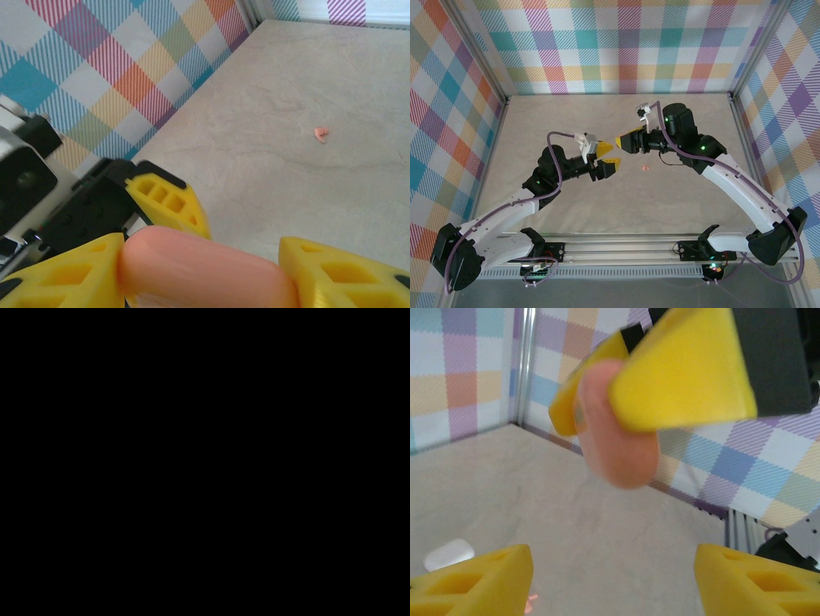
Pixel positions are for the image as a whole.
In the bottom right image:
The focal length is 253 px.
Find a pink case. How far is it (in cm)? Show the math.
Position in the image: (621, 446)
Opposite edges: (585, 374), (640, 487)
Apparent size = √((640 − 585)² + (487 − 374)²) = 126 px
Physical size ≈ 4.0 cm
Distance from the camera = focal length × physical size ÷ apparent size = 253 × 4.0 ÷ 126 = 8.0 cm
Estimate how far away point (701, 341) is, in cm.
6.0
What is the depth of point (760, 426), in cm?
61.7
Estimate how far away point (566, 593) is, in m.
0.377
